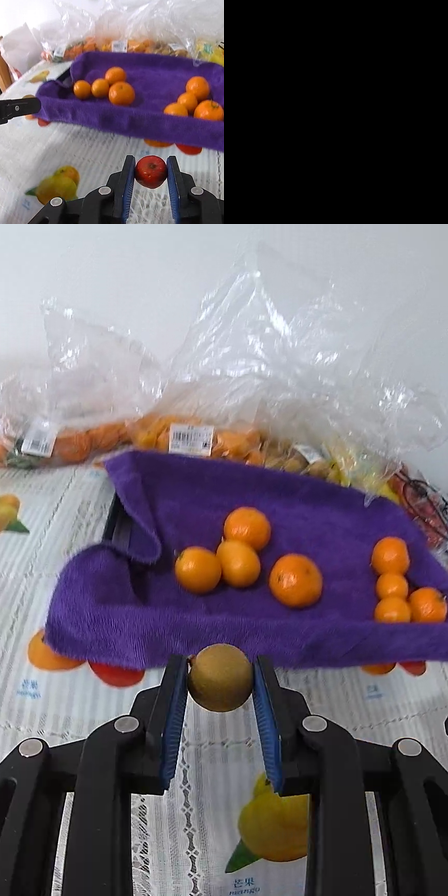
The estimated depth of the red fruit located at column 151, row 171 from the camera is 100 millimeters.
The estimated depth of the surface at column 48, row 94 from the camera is 279 millimeters.
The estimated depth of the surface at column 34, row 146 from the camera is 232 millimeters.
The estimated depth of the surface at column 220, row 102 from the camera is 212 millimeters.
